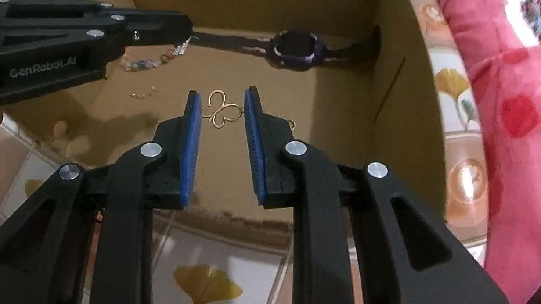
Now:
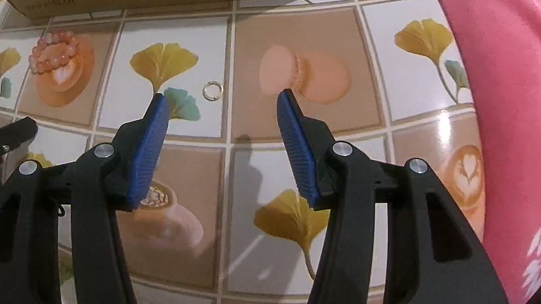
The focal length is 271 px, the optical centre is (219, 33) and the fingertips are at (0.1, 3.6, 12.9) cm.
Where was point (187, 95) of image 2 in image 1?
out of view
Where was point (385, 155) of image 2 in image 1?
out of view
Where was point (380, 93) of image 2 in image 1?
out of view
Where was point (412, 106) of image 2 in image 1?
out of view
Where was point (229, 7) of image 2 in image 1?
[286, 245]
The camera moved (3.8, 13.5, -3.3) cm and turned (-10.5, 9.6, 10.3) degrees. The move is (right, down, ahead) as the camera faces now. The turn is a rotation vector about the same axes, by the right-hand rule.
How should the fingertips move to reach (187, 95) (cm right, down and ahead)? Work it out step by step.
Same point in image 1: out of view, so can't triangulate
Estimated depth ≈ 17.6 cm
Right of the camera = (x − centre x) × depth ÷ focal length = (187 − 219) × 17.6 ÷ 271 = -2.1 cm
Down from the camera = (y − centre y) × depth ÷ focal length = (95 − 33) × 17.6 ÷ 271 = 4.0 cm
From the fingertips = (right, down, depth) − fingertips = (-2.1, 4.0, 17.6) − (0.1, 3.6, 12.9) = (-2.2, 0.4, 4.7) cm
Would the fingertips close on that exact spot? no
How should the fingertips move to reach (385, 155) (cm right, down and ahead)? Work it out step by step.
Same point in image 1: out of view, so can't triangulate
Estimated depth ≈ 12.0 cm
Right of the camera ≈ 9.3 cm
Down from the camera ≈ 6.9 cm
From the fingertips = (right, down, depth) − fingertips = (9.3, 6.9, 12.0) − (0.1, 3.6, 12.9) = (9.2, 3.3, -0.9) cm
Would the fingertips close on that exact spot? no
